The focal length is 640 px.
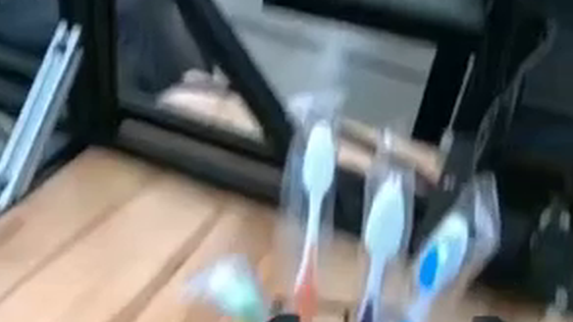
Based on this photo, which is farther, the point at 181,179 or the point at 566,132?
the point at 181,179

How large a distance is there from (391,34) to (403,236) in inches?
25.81

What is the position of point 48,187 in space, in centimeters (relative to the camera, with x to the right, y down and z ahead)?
(-19.1, 2.3, 52.4)

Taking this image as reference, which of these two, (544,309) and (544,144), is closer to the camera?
(544,144)

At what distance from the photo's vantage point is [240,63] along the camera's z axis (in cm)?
49.1

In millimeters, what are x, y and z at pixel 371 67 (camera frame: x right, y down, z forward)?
(358, -381, 2680)

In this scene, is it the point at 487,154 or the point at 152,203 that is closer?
the point at 487,154

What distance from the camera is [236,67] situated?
49.1 cm

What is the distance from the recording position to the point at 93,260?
461 mm

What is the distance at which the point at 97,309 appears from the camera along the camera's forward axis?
0.423m

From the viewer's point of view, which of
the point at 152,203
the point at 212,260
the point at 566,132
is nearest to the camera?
the point at 566,132

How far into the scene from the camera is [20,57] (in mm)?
650

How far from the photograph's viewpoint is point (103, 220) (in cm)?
49.9

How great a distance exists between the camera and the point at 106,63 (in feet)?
1.776

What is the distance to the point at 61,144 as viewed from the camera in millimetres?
571

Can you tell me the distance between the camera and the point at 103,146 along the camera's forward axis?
578mm

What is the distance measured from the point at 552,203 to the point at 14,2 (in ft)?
3.748

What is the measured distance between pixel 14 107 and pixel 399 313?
45.1 cm

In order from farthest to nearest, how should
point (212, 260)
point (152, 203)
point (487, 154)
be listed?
point (152, 203) > point (212, 260) > point (487, 154)

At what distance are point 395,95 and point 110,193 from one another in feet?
6.689

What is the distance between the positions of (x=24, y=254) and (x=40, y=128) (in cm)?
10.6

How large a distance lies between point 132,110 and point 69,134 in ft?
0.197

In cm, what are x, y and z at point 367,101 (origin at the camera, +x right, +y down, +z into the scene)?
(30.9, -21.9, 241.1)
